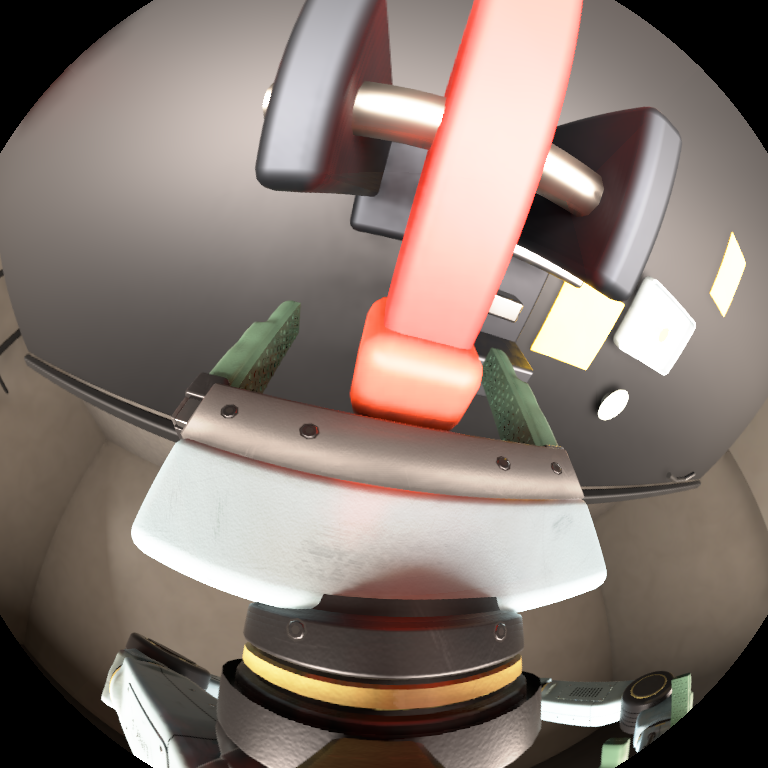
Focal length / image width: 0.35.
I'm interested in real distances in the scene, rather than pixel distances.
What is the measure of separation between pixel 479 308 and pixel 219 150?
0.277 m

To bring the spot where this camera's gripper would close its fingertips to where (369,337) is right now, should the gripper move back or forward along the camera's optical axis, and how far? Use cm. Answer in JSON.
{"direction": "back", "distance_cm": 8.1}

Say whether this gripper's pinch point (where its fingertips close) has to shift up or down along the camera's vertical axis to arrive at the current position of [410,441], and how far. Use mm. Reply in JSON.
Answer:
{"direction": "down", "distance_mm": 40}

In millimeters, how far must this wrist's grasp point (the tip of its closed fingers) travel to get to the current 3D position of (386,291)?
110

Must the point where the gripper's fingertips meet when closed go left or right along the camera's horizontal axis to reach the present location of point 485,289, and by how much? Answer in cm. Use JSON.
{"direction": "right", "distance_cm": 1.8}

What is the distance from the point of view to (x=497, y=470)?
63mm

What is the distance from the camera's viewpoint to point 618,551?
2.073 metres

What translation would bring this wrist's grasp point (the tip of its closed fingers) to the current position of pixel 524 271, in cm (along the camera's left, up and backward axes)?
(-11.6, 7.2, -4.9)

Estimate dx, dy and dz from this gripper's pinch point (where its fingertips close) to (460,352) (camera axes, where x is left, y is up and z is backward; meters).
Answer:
(-0.013, -0.018, 0.081)

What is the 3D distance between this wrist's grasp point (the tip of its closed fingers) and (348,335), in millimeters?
134

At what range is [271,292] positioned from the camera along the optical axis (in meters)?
0.245

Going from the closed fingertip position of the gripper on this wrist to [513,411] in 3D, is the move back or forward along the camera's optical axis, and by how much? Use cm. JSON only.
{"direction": "back", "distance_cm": 3.6}

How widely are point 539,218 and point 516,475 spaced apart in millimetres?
86

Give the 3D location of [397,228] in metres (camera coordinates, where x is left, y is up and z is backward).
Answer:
(-0.010, 0.116, -0.179)

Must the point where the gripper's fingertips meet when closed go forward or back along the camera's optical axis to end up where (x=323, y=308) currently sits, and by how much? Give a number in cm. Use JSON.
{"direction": "forward", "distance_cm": 10.6}

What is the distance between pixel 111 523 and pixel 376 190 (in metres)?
3.548

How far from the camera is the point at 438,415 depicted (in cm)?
7.5

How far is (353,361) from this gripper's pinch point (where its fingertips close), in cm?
15.0

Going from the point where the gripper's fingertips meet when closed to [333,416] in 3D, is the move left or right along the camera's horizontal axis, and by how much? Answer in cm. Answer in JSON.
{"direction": "left", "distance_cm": 1.9}

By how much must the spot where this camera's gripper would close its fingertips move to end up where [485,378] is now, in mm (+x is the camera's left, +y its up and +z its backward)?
(-52, -23, 0)
